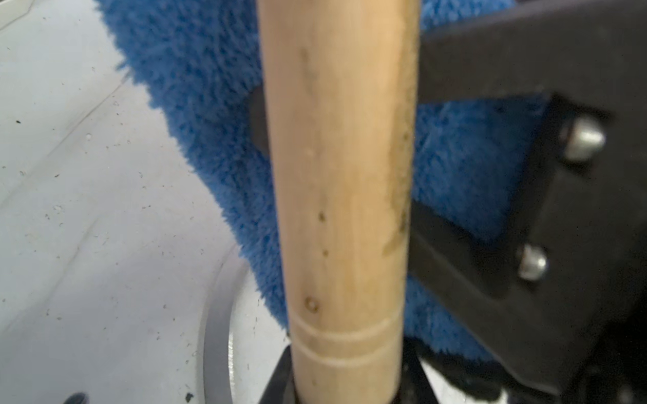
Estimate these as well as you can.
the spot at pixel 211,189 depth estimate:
9.2 centimeters
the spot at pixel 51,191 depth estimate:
23.4 centimeters
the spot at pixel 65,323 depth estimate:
20.5 centimeters
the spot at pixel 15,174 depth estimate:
23.3 centimeters
